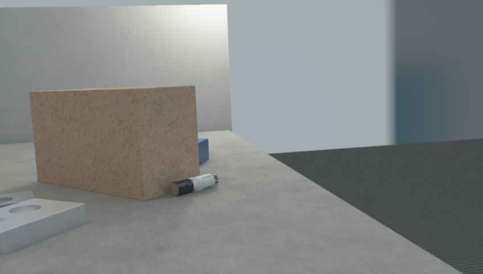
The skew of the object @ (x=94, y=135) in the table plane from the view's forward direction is 52°.
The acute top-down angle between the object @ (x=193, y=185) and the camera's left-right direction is 46°.
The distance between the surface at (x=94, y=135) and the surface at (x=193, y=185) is 143 mm.
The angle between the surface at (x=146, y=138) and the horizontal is 90°.
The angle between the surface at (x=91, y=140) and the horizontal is 90°.
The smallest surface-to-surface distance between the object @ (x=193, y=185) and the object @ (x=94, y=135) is 7 mm.
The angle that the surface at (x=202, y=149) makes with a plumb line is 0°.
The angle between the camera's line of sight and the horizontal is 7°.
